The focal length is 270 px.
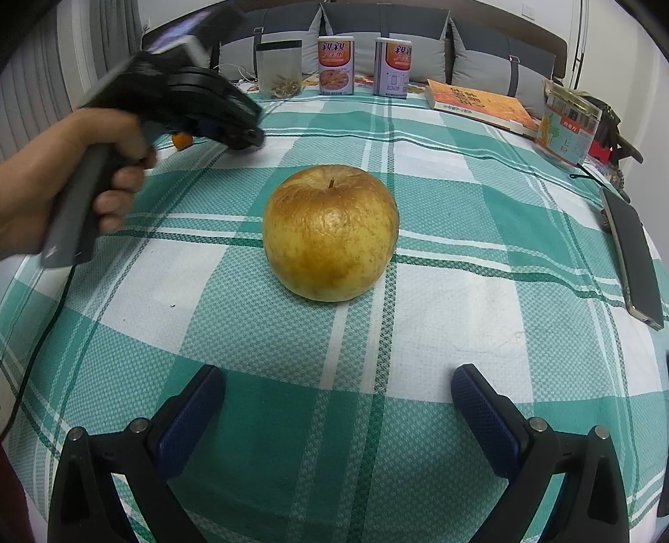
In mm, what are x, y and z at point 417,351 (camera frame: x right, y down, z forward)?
(38, 36, 114)

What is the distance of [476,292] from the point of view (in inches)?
5.29

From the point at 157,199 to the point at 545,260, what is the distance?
1.071 ft

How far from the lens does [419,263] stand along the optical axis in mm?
148

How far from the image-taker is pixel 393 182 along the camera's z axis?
0.20 m

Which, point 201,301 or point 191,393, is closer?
point 191,393

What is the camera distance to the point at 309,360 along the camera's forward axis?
11.3 centimetres

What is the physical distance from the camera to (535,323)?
0.12m

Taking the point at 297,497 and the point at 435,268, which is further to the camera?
the point at 435,268

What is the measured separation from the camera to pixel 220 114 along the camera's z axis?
0.15 metres

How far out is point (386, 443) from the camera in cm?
8.9

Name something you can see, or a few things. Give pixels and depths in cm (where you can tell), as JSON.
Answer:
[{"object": "yellow apple", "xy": [330, 238], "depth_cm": 10.1}, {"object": "phone", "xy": [633, 256]}]

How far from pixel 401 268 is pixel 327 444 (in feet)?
0.32

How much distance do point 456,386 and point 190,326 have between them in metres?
0.13

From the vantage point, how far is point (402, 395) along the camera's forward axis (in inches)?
3.99

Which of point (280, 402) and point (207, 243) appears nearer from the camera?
point (280, 402)

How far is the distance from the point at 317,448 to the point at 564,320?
0.515ft

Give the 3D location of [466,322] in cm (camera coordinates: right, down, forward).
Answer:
(6.7, 2.5, 12.2)
